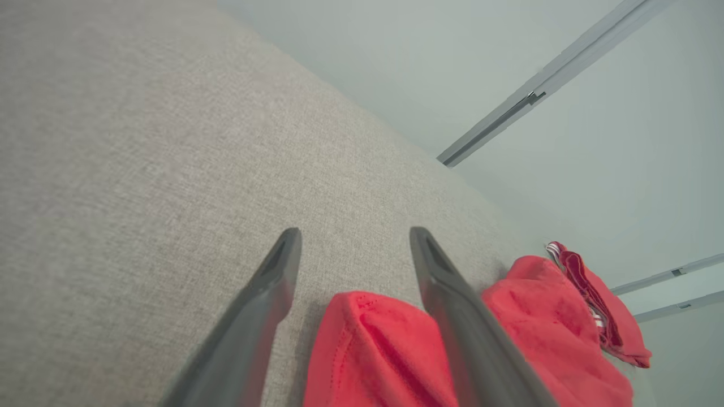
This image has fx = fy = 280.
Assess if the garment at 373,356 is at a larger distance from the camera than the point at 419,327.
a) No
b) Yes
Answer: a)
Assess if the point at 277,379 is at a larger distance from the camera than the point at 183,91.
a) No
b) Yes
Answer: a)
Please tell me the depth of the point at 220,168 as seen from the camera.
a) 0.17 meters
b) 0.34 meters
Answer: a)
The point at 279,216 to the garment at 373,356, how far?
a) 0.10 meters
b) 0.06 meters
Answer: a)
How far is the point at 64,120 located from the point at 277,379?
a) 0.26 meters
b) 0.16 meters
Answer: b)
